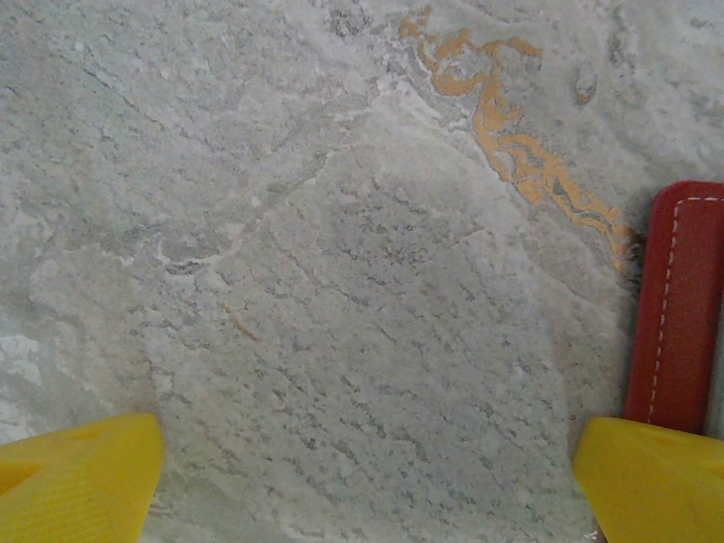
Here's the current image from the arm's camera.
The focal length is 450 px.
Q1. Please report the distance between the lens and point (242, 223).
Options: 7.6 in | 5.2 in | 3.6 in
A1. 3.6 in

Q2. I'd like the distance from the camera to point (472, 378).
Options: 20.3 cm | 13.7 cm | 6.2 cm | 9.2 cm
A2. 9.2 cm

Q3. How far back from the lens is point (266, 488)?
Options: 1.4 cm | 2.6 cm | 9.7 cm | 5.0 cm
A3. 9.7 cm

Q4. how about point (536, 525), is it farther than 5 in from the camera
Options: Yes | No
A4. No

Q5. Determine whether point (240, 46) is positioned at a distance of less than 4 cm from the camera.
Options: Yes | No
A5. No

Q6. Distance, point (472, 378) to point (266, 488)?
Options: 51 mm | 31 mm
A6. 51 mm

